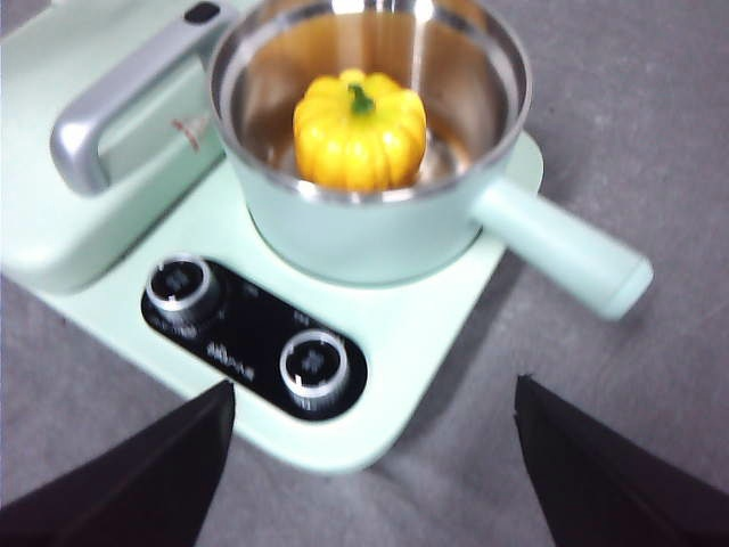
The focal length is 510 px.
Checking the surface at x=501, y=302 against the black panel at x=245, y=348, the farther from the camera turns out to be the surface at x=501, y=302.
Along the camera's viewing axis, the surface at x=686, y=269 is 14.2 inches out.
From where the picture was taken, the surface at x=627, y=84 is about 17.7 inches away.
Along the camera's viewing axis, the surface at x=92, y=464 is 3.3 inches out.
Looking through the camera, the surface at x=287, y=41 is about 11.2 inches away.
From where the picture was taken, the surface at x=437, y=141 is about 12.9 inches away.
